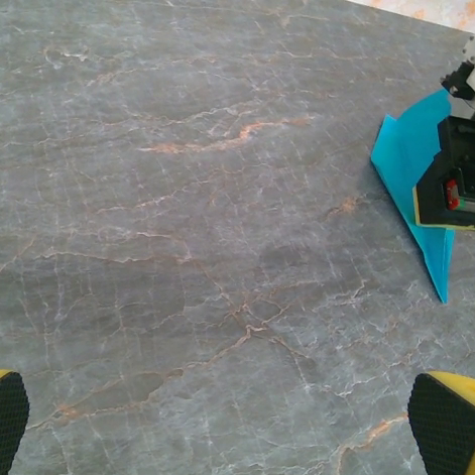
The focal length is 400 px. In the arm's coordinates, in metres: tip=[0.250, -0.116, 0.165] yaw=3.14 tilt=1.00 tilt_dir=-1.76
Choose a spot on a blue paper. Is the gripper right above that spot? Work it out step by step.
Blue paper: pixel (406, 145)
Where the gripper would land: (145, 437)
Offset right in the image ≈ 0.225 m
Offset up in the image ≈ 0.249 m
Image right, in the arm's axes = (cos(yaw), sin(yaw)) = (cos(3.14), sin(3.14)) = (-1.000, 0.002)
Image up, in the arm's axes = (-sin(yaw), cos(yaw)) = (-0.002, -1.000)
Move = offset right * image right + offset up * image up = 0.225 * (-1.000, 0.002) + 0.249 * (-0.002, -1.000) = (-0.225, -0.249) m
Target = tip + move = (0.250, -0.116) + (-0.225, -0.249) = (0.025, -0.365) m
Length of the move = sqrt((-0.225)^2 + (-0.249)^2) = 0.336 m
Lined up (within 0.02 m)? 0.336 >= 0.02, so no
